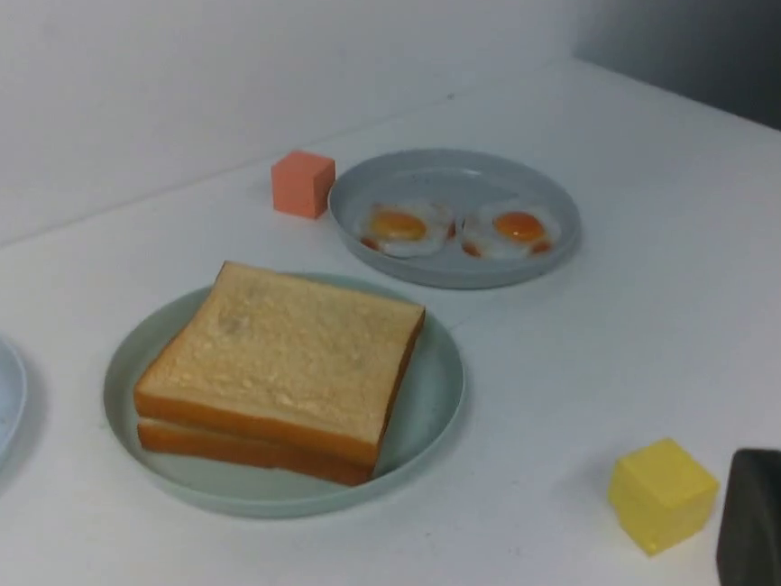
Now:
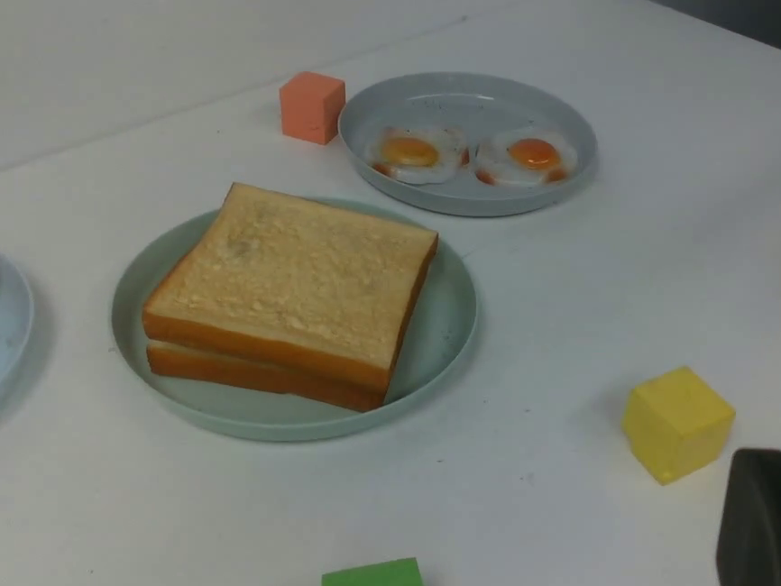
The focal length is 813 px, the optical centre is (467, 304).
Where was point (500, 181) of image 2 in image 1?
[485, 254]
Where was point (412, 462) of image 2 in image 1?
[400, 536]
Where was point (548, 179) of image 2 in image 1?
[533, 251]
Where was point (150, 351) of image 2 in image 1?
[140, 428]
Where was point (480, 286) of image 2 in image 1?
[467, 358]
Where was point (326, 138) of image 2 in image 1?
[317, 213]
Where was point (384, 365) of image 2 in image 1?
[372, 440]
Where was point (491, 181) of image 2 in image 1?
[477, 254]
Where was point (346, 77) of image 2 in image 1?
[336, 156]
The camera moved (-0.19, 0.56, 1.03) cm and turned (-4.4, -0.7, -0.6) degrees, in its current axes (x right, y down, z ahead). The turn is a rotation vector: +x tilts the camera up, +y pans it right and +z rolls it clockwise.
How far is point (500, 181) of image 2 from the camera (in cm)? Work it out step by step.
In image 1: (485, 254)
Lens distortion: small
Corrected for the turn = (485, 254) rotated by (4.4, 0.7, 0.6) degrees = (496, 191)
Shift in y = 191 - 181 = 10 px
Pixels from centre = 191 - 304 = -113 px
Depth = (focal length * move down - pixels from centre * move ahead) / shift = (813 * 0.56 - (-113) * 1.03) / 10 = (455.28 - (-116.39)) / 10 = 571.67 / 10 = 57.2 cm
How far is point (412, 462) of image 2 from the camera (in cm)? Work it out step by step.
In image 1: (400, 536)
Lens distortion: small
Corrected for the turn = (400, 536) rotated by (4.4, 0.7, 0.6) degrees = (409, 469)
Shift in y = 469 - 462 = 7 px, too small to triangulate
Depth by eye ≈ 37.4 cm
